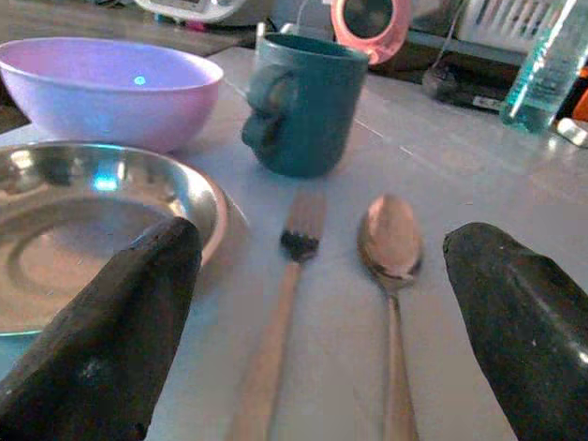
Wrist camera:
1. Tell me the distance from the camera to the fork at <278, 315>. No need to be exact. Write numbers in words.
seventeen centimetres
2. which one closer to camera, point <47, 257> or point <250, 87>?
point <47, 257>
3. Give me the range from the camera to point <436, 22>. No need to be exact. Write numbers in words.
sixty-two centimetres
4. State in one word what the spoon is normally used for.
Eating
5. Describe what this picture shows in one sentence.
A fork and a spoon lie on a table between two dark gripper fingers, with a shiny metal plate, a light purple bowl, a dark green mug and a clear bottle around them.
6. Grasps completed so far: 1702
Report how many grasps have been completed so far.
1702 grasps
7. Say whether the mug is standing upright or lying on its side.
Standing upright
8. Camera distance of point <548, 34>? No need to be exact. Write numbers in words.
forty-six centimetres
